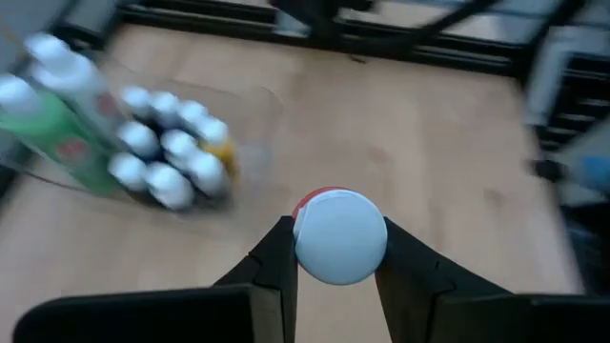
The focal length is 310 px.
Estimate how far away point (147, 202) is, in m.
0.35
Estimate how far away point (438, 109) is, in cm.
49.6
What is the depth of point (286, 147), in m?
0.44
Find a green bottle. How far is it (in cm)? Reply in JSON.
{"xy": [39, 119], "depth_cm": 26.8}
